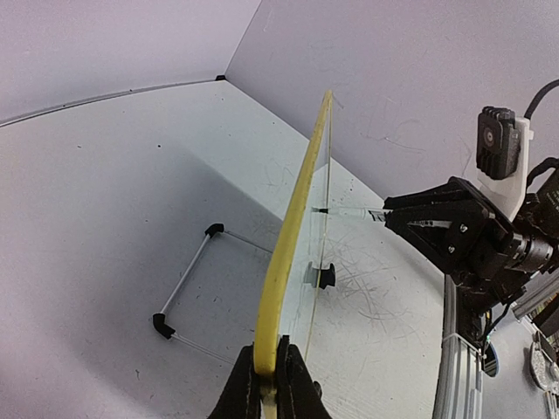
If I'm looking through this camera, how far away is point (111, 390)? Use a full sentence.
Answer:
The distance from the camera to point (111, 390) is 18.3 centimetres.
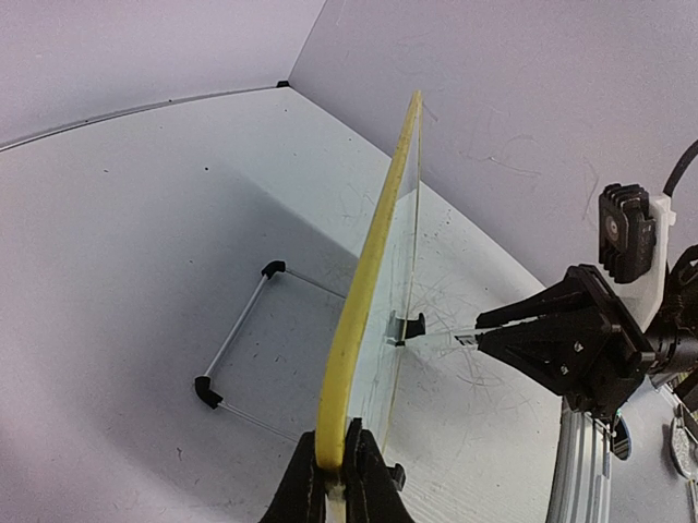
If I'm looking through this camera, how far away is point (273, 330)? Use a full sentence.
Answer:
The distance from the camera to point (273, 330) is 31.5 centimetres.
